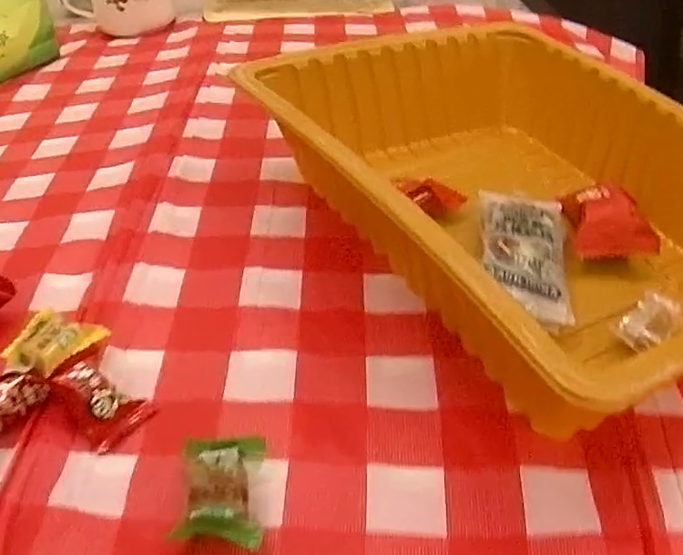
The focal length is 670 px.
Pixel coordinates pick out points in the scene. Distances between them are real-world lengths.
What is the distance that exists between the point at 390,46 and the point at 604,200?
6.04 inches

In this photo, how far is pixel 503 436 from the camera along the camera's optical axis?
248 mm

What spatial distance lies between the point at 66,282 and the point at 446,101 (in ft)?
0.84

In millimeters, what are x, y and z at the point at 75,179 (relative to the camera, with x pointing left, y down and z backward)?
(160, -66, -397)

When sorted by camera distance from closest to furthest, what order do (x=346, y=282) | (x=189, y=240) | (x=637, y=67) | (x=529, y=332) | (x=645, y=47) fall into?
1. (x=529, y=332)
2. (x=346, y=282)
3. (x=189, y=240)
4. (x=637, y=67)
5. (x=645, y=47)

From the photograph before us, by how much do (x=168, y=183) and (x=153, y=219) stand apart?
36 mm

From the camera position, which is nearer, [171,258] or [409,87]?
[171,258]

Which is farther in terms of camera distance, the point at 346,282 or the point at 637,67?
the point at 637,67

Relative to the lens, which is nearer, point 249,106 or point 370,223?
point 370,223

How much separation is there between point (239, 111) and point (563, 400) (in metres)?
0.32

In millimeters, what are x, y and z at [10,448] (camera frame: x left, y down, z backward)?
(126, 63, -233)

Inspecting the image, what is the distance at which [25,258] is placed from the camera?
333 mm

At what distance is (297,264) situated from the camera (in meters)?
0.33

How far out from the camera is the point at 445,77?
0.42 m

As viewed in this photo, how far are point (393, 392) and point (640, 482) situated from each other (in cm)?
10.3

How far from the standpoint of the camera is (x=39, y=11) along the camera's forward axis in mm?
550

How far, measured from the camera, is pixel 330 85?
0.38 metres

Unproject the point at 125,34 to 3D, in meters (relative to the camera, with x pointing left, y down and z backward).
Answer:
(0.195, -0.246, -0.617)

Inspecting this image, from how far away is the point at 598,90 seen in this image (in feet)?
1.26

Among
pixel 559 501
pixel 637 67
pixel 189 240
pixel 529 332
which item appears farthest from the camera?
pixel 637 67

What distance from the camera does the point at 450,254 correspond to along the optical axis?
0.23m

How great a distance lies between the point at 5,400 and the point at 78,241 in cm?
12.5

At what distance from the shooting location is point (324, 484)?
229mm
